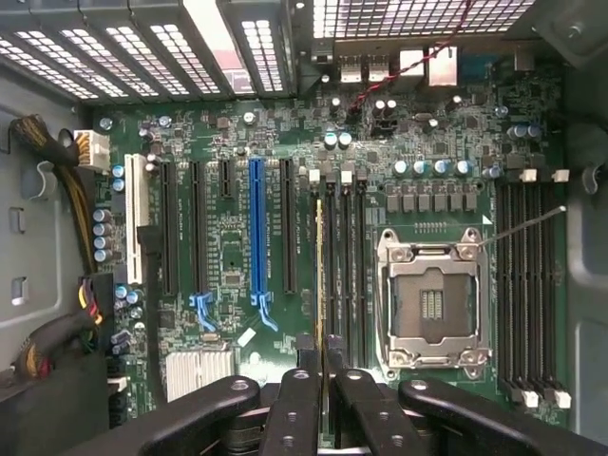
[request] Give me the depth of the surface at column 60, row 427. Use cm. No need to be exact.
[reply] That's 19 centimeters.
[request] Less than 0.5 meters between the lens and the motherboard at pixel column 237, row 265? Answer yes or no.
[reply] yes
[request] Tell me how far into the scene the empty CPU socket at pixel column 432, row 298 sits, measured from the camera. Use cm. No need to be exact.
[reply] 25 centimeters.
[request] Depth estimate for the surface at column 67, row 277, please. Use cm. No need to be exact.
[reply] It's about 24 centimeters away.
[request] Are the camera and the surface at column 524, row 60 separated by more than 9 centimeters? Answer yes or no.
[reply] yes
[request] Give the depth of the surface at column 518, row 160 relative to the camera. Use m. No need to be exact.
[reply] It's 0.25 meters away.
